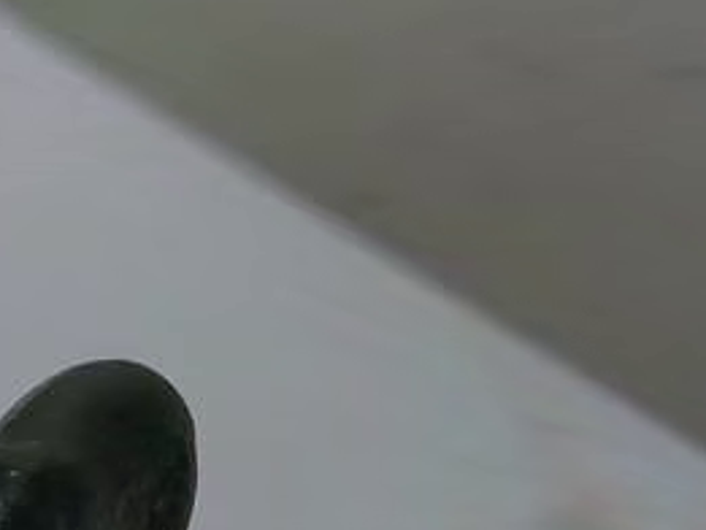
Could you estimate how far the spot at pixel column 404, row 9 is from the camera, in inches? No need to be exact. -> Approx. 30 inches.
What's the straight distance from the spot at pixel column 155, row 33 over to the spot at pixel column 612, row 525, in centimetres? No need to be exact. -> Approx. 64 centimetres.
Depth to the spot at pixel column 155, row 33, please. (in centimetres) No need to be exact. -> Approx. 85 centimetres.
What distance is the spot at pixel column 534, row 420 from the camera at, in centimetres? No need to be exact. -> Approx. 35 centimetres.
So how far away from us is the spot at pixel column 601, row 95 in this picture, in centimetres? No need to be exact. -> Approx. 73 centimetres.
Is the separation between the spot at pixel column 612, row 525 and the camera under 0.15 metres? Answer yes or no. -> No.
